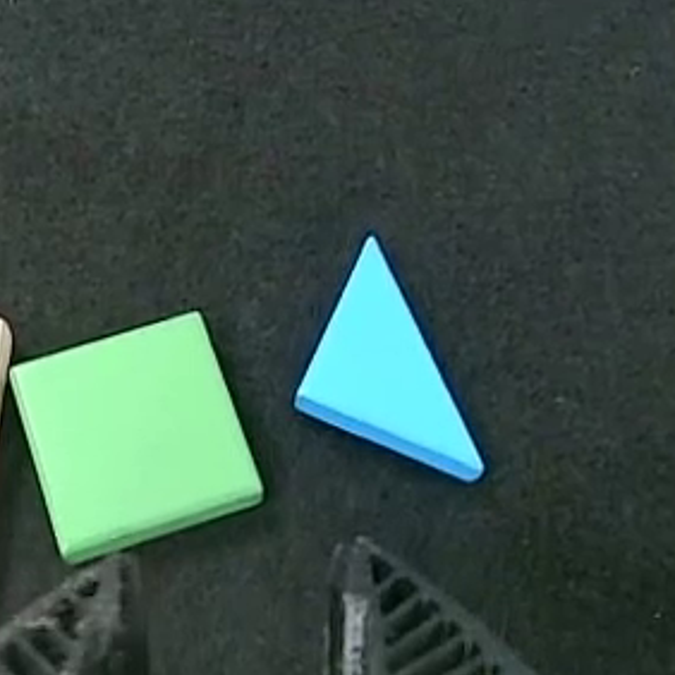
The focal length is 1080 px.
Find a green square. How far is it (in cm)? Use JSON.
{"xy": [142, 458], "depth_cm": 18.3}
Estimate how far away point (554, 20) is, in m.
0.223
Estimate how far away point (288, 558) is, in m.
0.186
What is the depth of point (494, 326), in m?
0.200
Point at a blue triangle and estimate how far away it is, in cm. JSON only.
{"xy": [372, 381], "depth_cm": 18.8}
